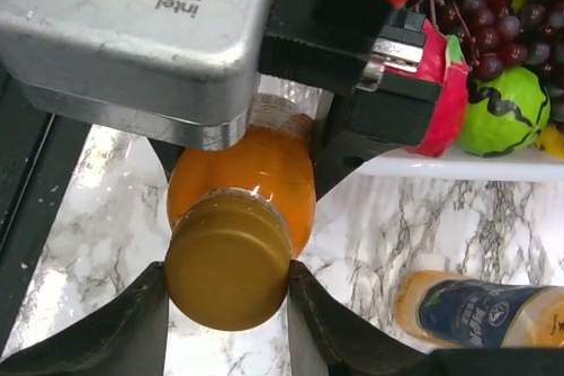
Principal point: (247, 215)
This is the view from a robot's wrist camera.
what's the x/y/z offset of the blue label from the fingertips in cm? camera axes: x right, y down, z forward [16.3, 5.1, 16.7]
